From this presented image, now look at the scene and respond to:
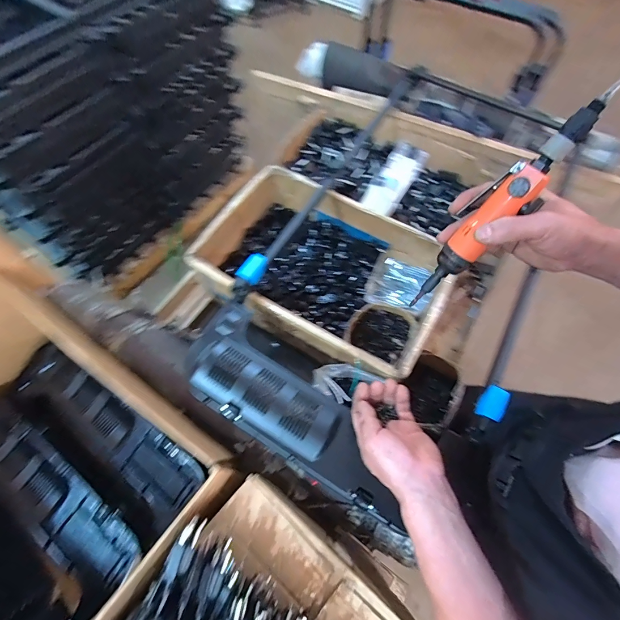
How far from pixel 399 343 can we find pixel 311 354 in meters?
0.206

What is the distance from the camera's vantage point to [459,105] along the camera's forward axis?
0.928m

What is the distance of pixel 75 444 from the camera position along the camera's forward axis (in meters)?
0.631

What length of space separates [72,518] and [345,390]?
53.7cm

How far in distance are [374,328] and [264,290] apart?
27.6 centimetres

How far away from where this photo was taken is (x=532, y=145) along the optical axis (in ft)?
2.993

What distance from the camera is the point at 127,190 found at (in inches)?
66.00

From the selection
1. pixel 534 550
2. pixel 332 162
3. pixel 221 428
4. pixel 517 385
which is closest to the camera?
pixel 534 550

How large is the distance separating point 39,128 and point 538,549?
1.449 meters

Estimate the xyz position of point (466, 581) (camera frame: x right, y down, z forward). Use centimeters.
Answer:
(16.2, 28.2, 34.1)

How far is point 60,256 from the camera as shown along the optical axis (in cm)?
140.7

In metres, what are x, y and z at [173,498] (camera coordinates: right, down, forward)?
(-0.250, 0.345, 0.601)

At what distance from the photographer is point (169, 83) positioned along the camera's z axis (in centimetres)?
171.9

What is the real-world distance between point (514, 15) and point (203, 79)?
1.390 metres

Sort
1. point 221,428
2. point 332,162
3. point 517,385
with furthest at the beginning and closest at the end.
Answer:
point 332,162 > point 517,385 > point 221,428

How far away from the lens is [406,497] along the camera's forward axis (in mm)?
382

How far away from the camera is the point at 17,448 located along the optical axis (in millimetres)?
627

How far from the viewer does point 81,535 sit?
0.575m

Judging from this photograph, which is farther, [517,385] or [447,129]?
[447,129]

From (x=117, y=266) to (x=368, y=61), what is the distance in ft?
4.463

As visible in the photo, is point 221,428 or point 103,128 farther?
point 103,128

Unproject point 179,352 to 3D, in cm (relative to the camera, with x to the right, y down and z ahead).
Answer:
(-24.1, 7.8, 60.6)

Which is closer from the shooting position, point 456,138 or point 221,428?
point 221,428
